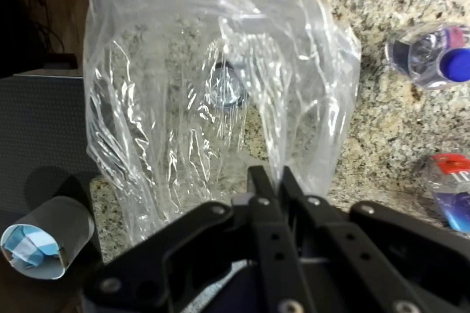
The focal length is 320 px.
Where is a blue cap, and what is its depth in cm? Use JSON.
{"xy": [461, 60], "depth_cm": 29.8}
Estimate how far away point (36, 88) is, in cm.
160.3
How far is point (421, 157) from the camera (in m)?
0.512
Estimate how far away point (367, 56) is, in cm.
47.5
